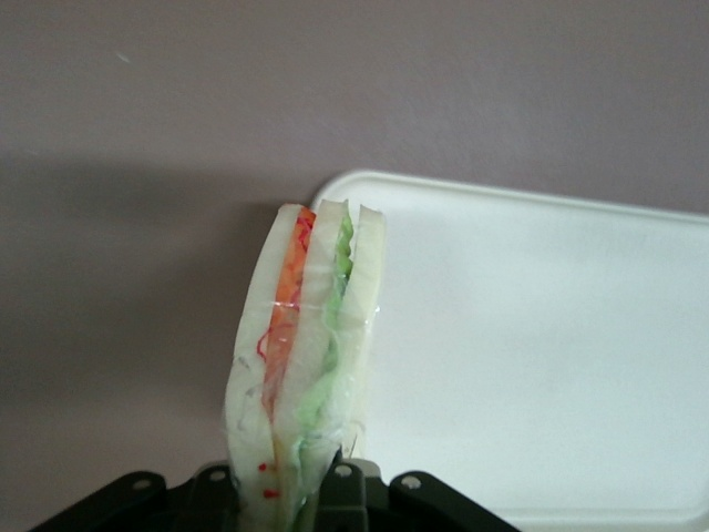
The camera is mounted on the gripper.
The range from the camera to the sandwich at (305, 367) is 13cm.
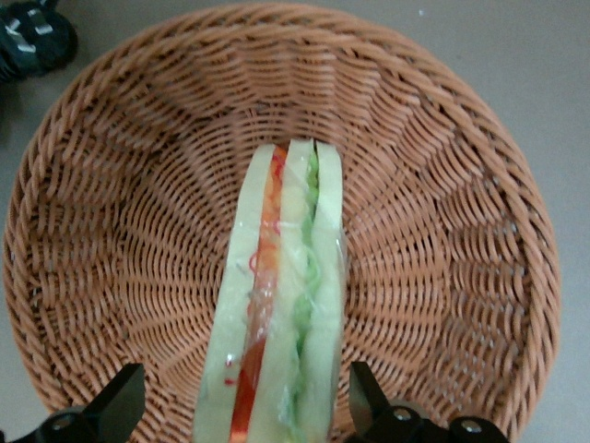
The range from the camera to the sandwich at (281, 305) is 13cm.
